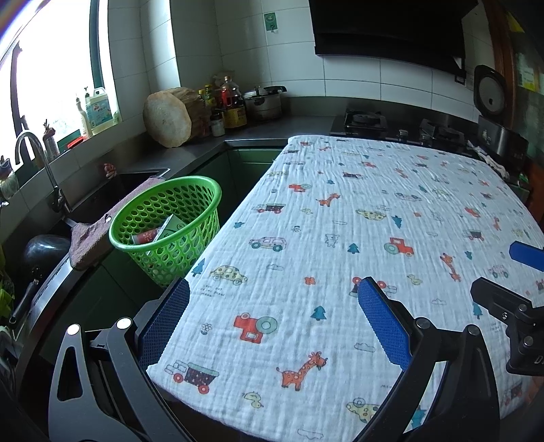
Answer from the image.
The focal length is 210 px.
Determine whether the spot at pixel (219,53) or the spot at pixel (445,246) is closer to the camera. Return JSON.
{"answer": "spot at pixel (445,246)"}
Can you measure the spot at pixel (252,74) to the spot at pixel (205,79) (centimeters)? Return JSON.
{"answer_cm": 29.9}
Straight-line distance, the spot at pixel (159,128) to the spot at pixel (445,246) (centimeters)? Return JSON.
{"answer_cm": 116.9}
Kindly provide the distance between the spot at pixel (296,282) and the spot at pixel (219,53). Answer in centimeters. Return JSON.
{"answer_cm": 143.6}
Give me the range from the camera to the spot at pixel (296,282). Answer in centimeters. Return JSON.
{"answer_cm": 24.0}
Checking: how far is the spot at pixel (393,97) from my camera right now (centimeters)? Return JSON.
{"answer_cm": 90.5}
